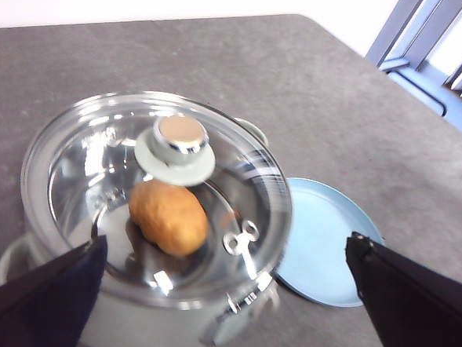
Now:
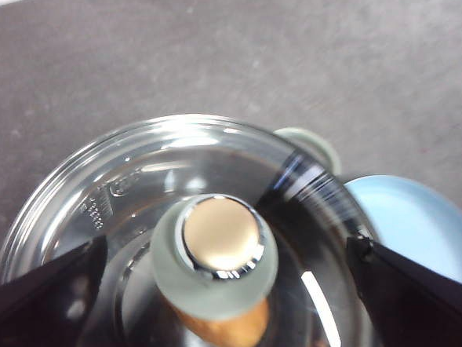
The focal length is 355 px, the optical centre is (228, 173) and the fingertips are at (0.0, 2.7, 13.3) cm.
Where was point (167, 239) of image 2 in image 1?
[146, 141]
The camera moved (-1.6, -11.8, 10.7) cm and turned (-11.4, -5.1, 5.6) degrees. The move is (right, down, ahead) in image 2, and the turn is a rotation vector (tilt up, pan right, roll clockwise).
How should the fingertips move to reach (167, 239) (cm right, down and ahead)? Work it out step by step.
In image 1: (146, 141)
Lens distortion: small
Corrected for the turn = (146, 141) rotated by (11.4, 5.1, -5.6) degrees = (170, 76)
Shift in y = 76 - 239 = -163 px
Pixels from centre = 76 - 173 = -97 px
Depth = (focal length * move down - pixels from centre * move ahead) / shift = (355 * (-11.8) - (-97) * 10.7) / (-163) = (-4189 - (-1037.9)) / (-163) = -3151.1 / (-163) = 19.3 cm
Right of the camera = (x - centre x) * depth / focal length = (167 - 228) * 19.3 / 355 = -3.3 cm
Down from the camera = (y - centre y) * depth / focal length = (239 - 173) * 19.3 / 355 = 3.6 cm
Offset = (right, down, depth) - fingertips = (-3.3, 3.6, 19.3) - (0.0, 2.7, 13.3) = (-3.3, 0.9, 6.0) cm
Between the fingers? no
